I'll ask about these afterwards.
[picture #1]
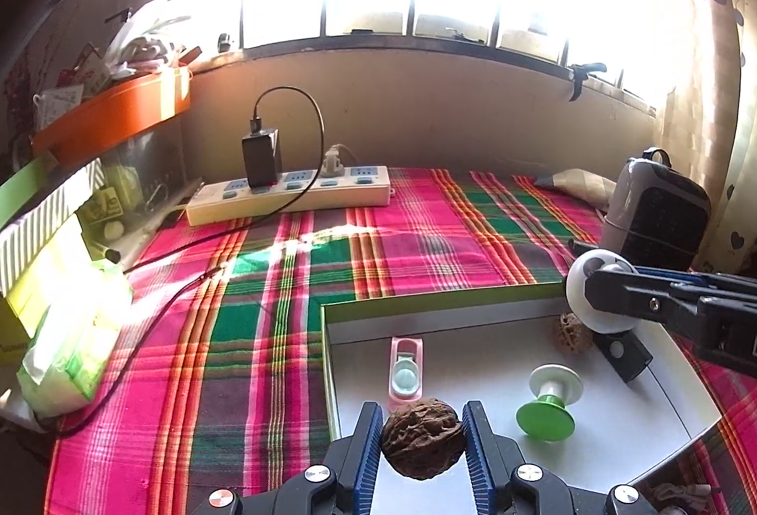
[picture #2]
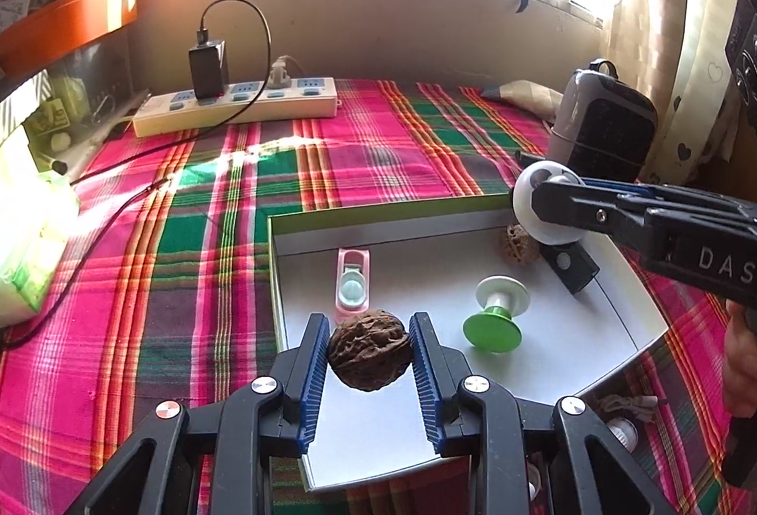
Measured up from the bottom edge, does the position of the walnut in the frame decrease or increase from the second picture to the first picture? decrease
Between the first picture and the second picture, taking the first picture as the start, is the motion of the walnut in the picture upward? yes
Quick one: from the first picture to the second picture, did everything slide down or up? up
